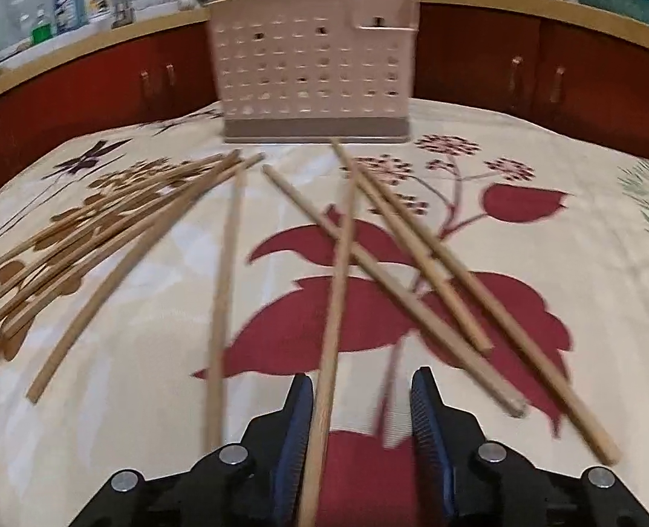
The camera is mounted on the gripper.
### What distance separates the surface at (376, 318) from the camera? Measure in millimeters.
155

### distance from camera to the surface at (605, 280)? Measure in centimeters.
16.1

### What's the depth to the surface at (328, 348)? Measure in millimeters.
140

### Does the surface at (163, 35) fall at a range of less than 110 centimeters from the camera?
yes

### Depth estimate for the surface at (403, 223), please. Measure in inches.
8.2

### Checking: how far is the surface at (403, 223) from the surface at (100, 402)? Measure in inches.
7.1

